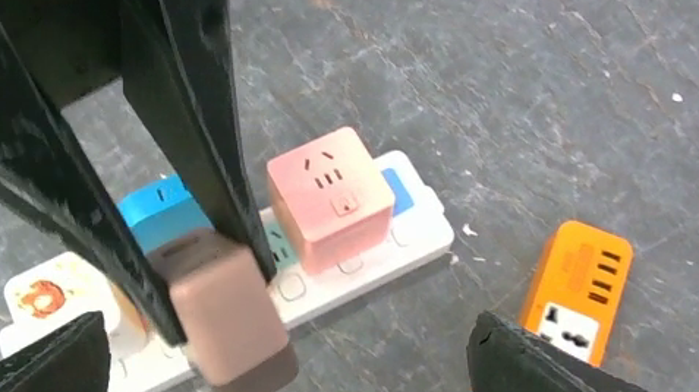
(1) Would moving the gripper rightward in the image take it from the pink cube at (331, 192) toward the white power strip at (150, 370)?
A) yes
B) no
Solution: B
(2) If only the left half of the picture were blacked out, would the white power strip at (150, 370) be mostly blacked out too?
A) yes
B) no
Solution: A
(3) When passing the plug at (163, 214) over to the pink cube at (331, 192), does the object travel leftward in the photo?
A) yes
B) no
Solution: B
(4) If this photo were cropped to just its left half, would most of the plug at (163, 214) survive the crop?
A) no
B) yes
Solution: B
